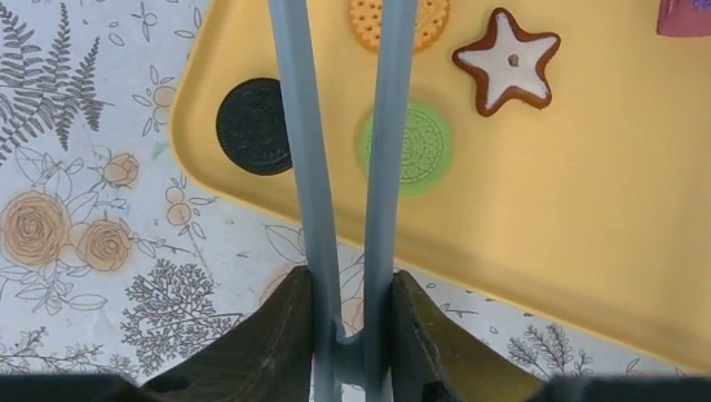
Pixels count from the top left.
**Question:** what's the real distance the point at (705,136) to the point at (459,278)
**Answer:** approx. 0.131 m

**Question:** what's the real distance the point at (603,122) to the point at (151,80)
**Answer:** approx. 0.224 m

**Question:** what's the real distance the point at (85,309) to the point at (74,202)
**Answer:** approx. 0.056 m

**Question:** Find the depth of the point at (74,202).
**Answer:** approx. 0.289 m

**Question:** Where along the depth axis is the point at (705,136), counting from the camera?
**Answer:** approx. 0.257 m

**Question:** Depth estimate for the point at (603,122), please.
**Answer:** approx. 0.262 m

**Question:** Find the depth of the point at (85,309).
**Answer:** approx. 0.284 m

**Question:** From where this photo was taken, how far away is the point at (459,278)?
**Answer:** approx. 0.265 m

